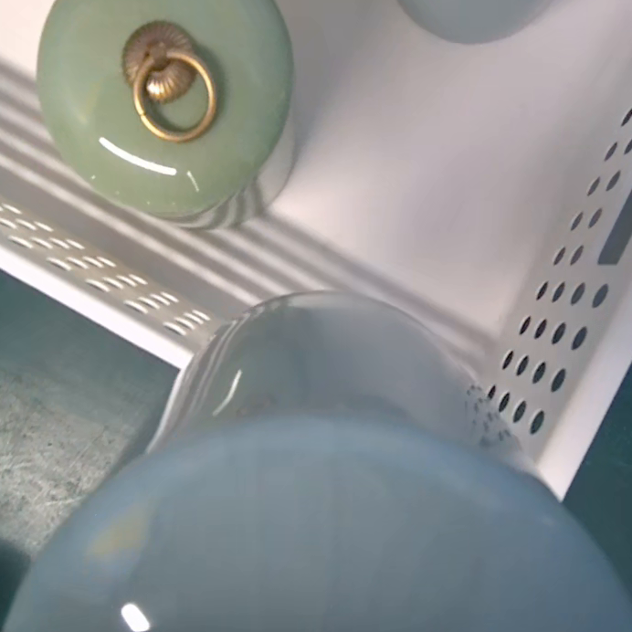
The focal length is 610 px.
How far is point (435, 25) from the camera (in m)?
0.260
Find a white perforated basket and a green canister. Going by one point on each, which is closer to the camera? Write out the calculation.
White perforated basket: pixel (504, 184), depth ≈ 27.4 cm
Green canister: pixel (163, 47), depth ≈ 17.8 cm
Comparison: 17.8 < 27.4
Closer to the camera: green canister
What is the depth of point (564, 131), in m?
0.272
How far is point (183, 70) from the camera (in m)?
0.180
